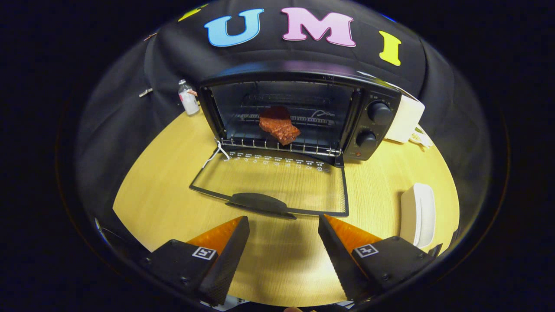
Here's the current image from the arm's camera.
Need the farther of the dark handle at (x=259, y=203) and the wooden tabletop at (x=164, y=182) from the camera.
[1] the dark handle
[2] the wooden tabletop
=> [2] the wooden tabletop
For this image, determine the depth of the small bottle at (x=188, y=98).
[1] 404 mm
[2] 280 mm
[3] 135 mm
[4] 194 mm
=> [1] 404 mm
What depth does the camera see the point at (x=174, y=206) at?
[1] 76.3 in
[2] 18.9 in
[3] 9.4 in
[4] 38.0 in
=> [3] 9.4 in
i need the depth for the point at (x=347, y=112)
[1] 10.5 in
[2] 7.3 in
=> [2] 7.3 in
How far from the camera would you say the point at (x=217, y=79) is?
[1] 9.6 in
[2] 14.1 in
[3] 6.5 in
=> [3] 6.5 in
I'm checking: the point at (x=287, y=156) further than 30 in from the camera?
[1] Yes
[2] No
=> [2] No
